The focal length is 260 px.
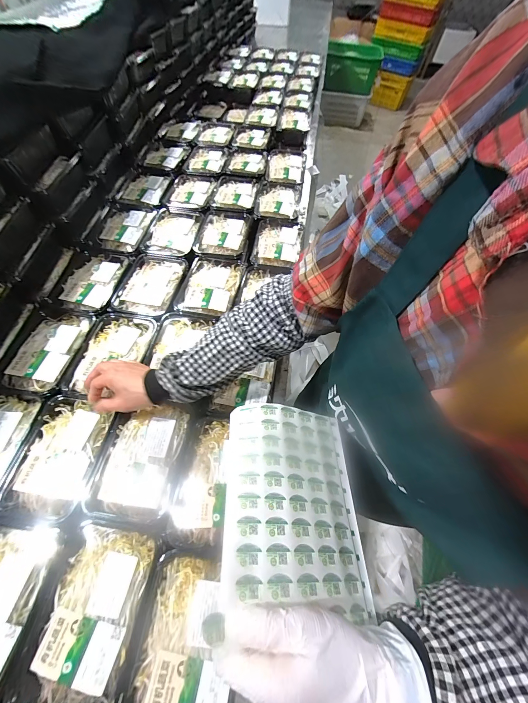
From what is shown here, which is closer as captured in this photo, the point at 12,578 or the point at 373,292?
the point at 373,292

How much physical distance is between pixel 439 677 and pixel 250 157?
1.12 m

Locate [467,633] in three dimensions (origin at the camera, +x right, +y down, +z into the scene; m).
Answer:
(0.167, 0.232, 0.215)

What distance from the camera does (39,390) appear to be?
1.517ft

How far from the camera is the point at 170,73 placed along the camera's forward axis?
3.265 ft

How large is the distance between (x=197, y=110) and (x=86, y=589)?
167.2 centimetres

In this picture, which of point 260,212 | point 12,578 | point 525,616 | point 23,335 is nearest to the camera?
point 525,616

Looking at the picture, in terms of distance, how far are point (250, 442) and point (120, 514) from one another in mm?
247

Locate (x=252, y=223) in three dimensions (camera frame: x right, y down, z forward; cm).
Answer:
(-3.2, -34.8, 70.8)

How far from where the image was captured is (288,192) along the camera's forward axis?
2.593ft

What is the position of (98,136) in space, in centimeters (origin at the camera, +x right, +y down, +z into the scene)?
(-44.7, -58.2, 70.8)

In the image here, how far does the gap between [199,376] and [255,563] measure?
0.741 feet

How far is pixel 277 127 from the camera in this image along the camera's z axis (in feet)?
3.33

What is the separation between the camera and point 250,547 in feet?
0.74

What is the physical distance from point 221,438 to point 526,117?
44.0cm

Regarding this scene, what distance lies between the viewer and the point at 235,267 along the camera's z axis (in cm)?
62.7

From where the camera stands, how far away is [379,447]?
266 millimetres

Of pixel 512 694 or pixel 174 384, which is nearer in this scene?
pixel 512 694

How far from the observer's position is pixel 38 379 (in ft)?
1.52

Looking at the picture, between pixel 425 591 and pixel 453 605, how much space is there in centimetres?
2.7

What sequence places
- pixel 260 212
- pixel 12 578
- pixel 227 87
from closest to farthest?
pixel 12 578 → pixel 260 212 → pixel 227 87

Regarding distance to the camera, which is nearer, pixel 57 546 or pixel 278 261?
pixel 57 546

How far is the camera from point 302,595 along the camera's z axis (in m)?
0.22
